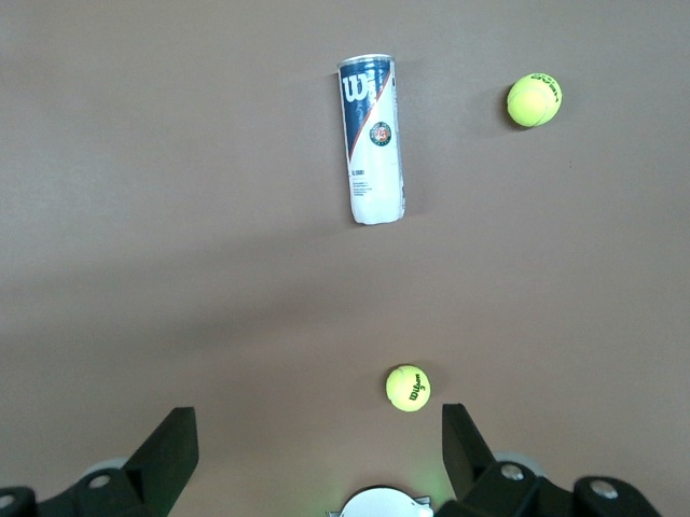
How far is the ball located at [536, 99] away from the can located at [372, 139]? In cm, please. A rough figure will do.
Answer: 22
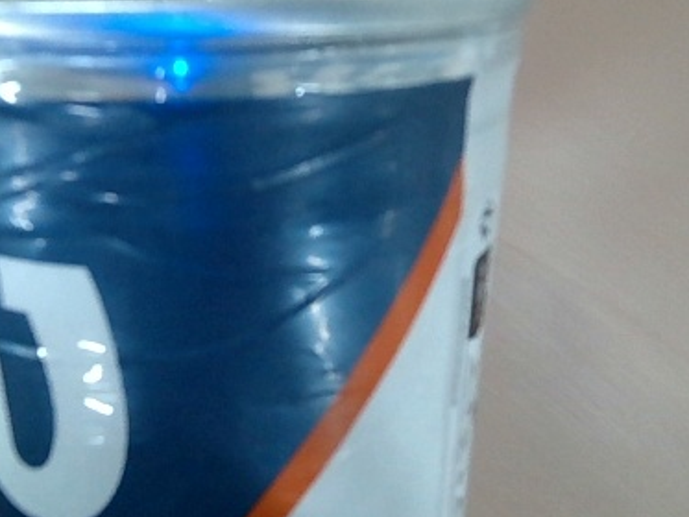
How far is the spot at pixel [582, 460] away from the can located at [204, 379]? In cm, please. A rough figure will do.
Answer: 23
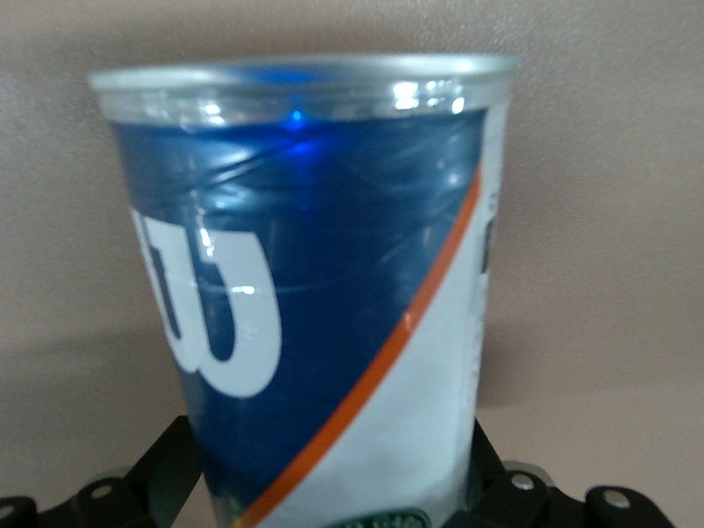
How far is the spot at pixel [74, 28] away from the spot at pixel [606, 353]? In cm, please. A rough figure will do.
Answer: 19
